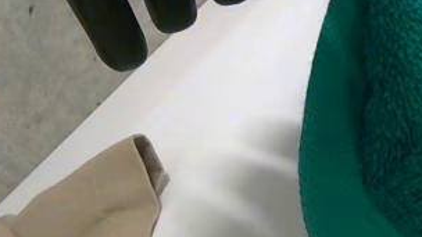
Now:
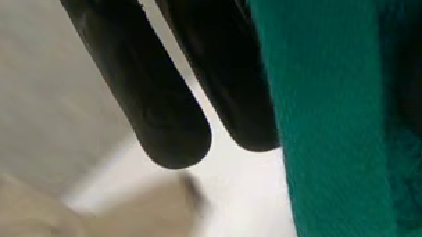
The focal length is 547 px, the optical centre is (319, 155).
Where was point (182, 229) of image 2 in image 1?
[135, 209]
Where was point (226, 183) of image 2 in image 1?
[188, 154]
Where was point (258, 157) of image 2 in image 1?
[226, 120]
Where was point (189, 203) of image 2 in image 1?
[143, 175]
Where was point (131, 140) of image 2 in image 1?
[60, 145]
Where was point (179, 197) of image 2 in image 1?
[130, 168]
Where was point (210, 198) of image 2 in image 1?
[168, 174]
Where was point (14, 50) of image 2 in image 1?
out of view
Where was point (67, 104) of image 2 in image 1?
out of view
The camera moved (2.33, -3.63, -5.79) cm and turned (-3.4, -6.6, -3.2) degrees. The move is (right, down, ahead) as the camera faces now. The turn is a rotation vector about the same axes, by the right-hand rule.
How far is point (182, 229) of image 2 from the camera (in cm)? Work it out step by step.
Same point in image 1: (135, 209)
Lens distortion: small
Corrected for the turn = (135, 209) rotated by (3.4, 6.6, 3.2) degrees = (202, 167)
Parallax in y = 167 - 229 = -62 px
Pixels from centre = 167 - 155 = 12 px
Depth = (focal length * move down - pixels from centre * move ahead) / parallax = (547 * (-3.63) - 12 * (-5.79)) / (-62) = (-1985.61 - (-69.48)) / (-62) = -1916.13 / (-62) = 30.9 cm
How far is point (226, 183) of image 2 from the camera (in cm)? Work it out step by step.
Same point in image 1: (188, 154)
Lens distortion: small
Corrected for the turn = (188, 154) rotated by (3.4, 6.6, 3.2) degrees = (254, 116)
Parallax in y = 116 - 183 = -67 px
Pixels from centre = 116 - 155 = -39 px
Depth = (focal length * move down - pixels from centre * move ahead) / parallax = (547 * (-3.63) - (-39) * (-5.79)) / (-67) = (-1985.61 - 225.81) / (-67) = -2211.42 / (-67) = 33.0 cm
